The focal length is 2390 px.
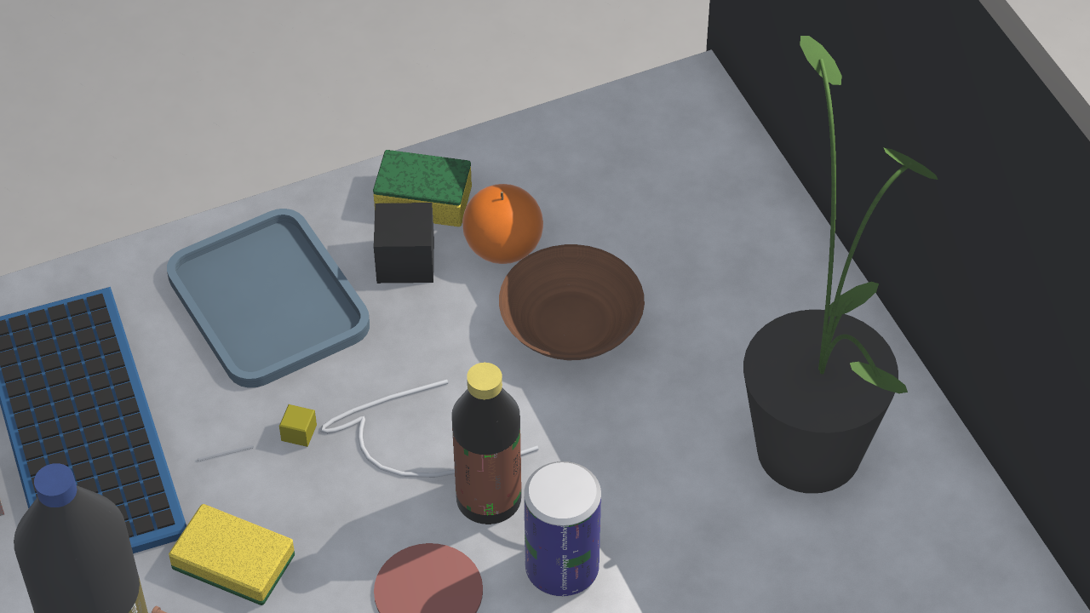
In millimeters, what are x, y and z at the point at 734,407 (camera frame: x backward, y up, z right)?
(-2245, -95, 178)

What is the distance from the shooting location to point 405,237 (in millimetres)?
2304

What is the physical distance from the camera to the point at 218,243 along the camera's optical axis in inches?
92.91

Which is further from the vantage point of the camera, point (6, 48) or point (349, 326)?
point (6, 48)

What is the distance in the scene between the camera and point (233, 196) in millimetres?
3335

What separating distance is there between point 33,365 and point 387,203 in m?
0.382

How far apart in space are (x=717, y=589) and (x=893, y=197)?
403 millimetres

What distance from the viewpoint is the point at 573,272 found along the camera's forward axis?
7.638 feet

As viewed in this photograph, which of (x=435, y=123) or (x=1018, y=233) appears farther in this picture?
(x=435, y=123)

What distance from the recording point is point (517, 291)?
230.6 cm

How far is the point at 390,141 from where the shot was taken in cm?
339.9

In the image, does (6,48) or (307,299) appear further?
(6,48)

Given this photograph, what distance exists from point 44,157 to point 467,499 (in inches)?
56.84

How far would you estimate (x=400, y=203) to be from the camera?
7.648ft

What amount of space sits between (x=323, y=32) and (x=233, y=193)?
1.097 feet

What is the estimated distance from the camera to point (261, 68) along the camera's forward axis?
137.40 inches

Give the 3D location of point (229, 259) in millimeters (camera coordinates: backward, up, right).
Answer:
(-2356, 47, -311)
